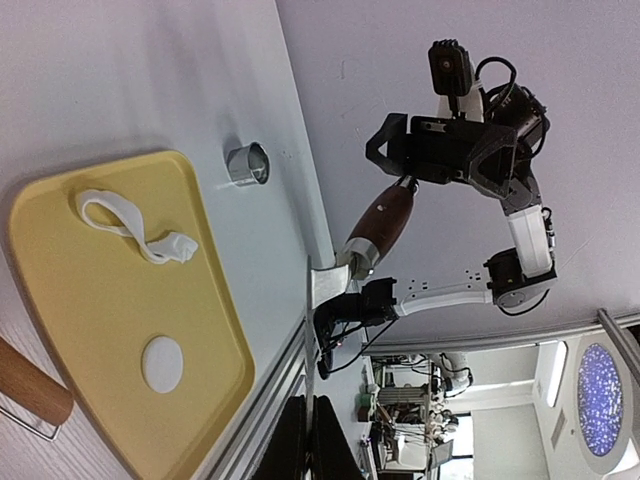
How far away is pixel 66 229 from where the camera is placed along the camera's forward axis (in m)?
0.215

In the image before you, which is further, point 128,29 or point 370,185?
point 370,185

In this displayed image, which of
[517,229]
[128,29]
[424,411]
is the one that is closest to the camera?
[128,29]

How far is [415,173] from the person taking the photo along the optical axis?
345 millimetres

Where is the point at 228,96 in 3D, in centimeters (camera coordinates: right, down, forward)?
(-12.3, -20.3, 46.5)

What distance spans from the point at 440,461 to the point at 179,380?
282.8 centimetres

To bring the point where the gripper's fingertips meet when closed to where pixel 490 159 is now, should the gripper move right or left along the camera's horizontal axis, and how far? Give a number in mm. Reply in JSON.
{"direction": "right", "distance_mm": 159}

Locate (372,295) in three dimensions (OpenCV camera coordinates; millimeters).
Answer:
(124, 125, 680)

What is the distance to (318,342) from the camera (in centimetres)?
64.6

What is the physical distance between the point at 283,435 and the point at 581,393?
14.374 feet

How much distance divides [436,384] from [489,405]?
2.521 meters

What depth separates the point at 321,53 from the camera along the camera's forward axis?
720mm

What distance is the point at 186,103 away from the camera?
1.222 feet

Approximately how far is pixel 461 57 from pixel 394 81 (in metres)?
0.475

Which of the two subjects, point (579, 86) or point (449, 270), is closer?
point (579, 86)

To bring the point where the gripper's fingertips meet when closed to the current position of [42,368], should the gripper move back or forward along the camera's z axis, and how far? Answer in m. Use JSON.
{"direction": "forward", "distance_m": 0.084}

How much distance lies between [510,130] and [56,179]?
378 millimetres

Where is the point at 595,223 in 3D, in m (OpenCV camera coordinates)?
(0.709, -0.026, 0.646)

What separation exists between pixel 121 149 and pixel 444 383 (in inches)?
93.35

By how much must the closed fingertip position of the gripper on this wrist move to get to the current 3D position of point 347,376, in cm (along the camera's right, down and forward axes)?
(9.0, 30.8, 71.3)

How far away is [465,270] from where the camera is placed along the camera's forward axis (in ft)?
2.643

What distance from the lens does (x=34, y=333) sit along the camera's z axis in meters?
0.177

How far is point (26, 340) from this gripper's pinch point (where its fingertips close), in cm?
21.3

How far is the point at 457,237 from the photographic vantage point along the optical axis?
781 mm

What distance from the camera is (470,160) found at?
239 millimetres

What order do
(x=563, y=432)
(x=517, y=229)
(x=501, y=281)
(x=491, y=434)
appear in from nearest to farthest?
(x=517, y=229), (x=501, y=281), (x=563, y=432), (x=491, y=434)

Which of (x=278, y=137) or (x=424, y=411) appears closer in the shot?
(x=278, y=137)
